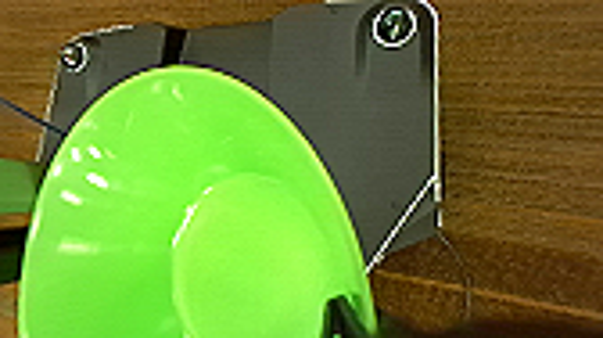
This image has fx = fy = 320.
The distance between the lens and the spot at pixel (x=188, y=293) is 17cm.
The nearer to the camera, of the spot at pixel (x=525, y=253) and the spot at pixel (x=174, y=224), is the spot at pixel (x=174, y=224).
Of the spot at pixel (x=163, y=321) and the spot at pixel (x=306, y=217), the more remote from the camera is the spot at pixel (x=163, y=321).
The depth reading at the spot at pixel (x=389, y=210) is 38cm.
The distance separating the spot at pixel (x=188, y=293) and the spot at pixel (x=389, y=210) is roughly 26cm.
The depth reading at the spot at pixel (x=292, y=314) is 15cm.
